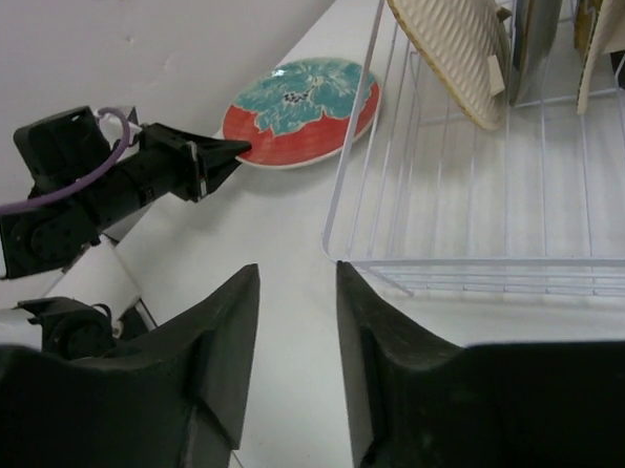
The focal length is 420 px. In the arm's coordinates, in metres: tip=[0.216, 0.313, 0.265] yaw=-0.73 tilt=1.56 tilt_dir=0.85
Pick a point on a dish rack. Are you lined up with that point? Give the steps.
Dish rack: at (530, 206)
Going straight down, the gripper lands at: (458, 420)
Gap right in the picture ≈ 0.105 m
Gap up in the picture ≈ 0.165 m
Picture right, in the arm's axes = (cos(yaw), sin(yaw)) = (cos(-0.73), sin(-0.73)) = (0.745, -0.667)
Picture up, in the arm's axes = (-sin(yaw), cos(yaw)) = (0.667, 0.745)
Move = gap right × picture right + gap up × picture up = 0.105 × (0.745, -0.667) + 0.165 × (0.667, 0.745) = (0.188, 0.053) m
New position = tip + move = (0.216, 0.313) + (0.188, 0.053) = (0.404, 0.366) m
Distance to move = √(0.188² + 0.053²) = 0.195 m
Lined up (within 0.02 m)? 0.195 ≥ 0.02, so no
